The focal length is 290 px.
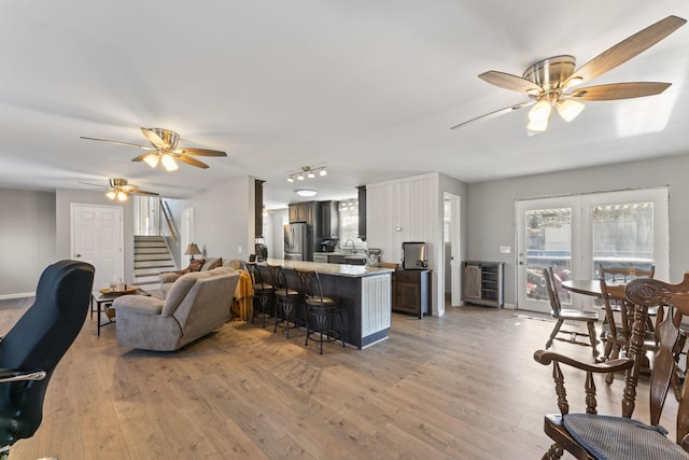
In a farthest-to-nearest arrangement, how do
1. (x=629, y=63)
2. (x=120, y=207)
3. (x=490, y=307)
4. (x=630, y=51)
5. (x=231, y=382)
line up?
1. (x=120, y=207)
2. (x=490, y=307)
3. (x=231, y=382)
4. (x=629, y=63)
5. (x=630, y=51)

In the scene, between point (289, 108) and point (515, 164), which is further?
point (515, 164)

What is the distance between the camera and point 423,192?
522 centimetres

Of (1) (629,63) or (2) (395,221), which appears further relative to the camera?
(2) (395,221)

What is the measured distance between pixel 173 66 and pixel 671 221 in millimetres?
6284

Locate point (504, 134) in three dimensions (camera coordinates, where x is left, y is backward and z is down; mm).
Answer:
(-1775, -3180, -1064)

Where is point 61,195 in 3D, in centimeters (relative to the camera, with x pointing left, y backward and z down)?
(640, -648, -78)

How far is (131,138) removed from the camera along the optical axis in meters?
3.25

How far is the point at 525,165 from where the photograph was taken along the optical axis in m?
4.59

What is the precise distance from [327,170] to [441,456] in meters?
4.02

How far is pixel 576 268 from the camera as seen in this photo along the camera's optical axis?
193 inches

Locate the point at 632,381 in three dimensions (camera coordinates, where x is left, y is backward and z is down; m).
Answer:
(-1.45, -1.44, 0.76)

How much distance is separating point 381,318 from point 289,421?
1949mm

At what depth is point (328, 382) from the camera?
271 centimetres

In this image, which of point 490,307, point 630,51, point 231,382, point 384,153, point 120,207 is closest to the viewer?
point 630,51

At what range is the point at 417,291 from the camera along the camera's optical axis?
195 inches

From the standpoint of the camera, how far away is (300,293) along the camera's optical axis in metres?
4.30

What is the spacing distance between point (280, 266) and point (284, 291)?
1.20 feet

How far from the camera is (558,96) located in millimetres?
1930

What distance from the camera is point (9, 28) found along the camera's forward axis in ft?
5.10

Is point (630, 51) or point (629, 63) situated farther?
point (629, 63)

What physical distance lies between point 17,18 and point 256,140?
6.65 ft

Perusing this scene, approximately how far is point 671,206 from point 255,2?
19.1ft
